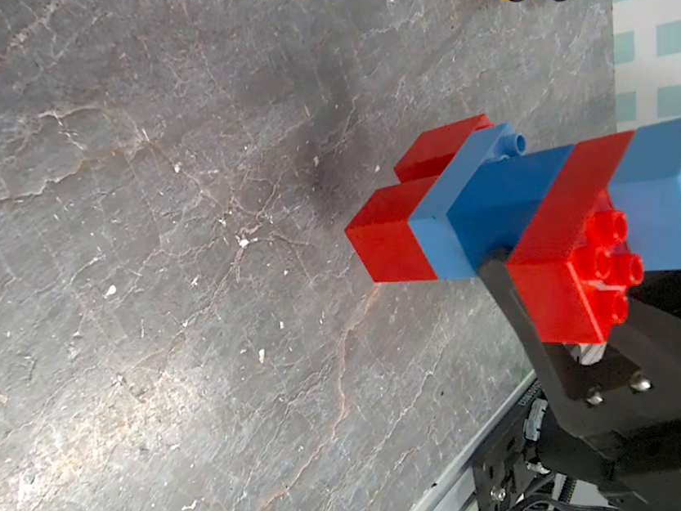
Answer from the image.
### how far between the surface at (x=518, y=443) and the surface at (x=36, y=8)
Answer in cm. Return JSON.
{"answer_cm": 46.1}

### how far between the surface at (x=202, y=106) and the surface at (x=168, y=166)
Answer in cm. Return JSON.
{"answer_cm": 3.2}

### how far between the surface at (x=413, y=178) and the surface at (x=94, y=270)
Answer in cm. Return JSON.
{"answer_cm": 15.6}

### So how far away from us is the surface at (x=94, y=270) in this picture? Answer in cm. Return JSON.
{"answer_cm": 20.3}

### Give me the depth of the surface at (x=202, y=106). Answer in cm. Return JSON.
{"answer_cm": 24.3}

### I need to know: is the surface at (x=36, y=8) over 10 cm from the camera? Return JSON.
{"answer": true}

